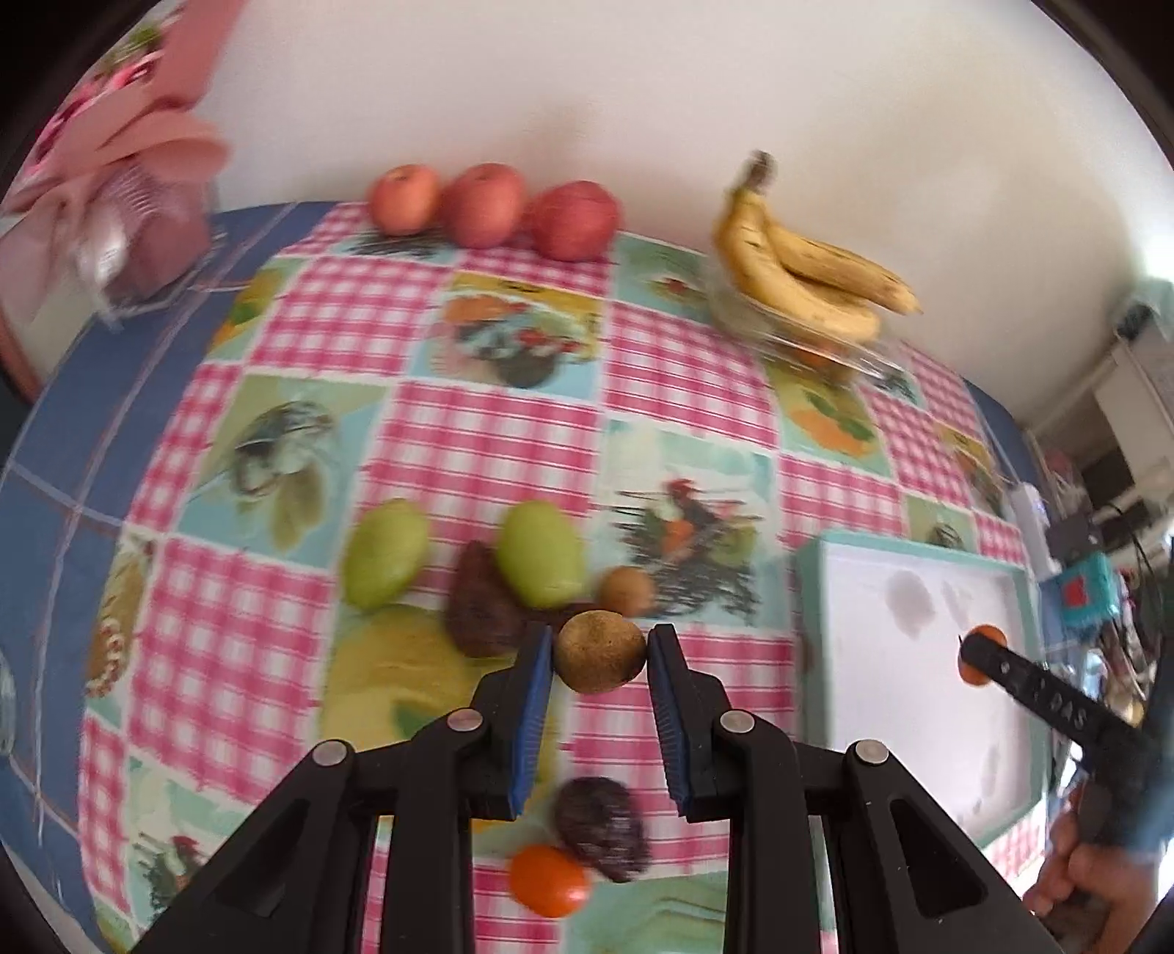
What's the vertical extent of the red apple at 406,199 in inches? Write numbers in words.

Two inches

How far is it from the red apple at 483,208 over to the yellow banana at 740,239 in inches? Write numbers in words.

Eight inches

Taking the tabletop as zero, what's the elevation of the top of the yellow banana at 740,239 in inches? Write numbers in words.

Four inches

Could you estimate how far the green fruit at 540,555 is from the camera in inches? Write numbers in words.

Seven inches

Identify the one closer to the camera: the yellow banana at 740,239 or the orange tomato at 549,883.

The orange tomato

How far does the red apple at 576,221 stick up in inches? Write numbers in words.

Two inches

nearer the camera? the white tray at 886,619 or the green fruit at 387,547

The green fruit

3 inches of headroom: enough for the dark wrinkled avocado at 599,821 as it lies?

Yes

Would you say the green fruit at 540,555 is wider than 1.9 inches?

No

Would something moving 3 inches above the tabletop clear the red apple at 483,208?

Yes

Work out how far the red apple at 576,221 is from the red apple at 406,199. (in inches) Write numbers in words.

Six inches

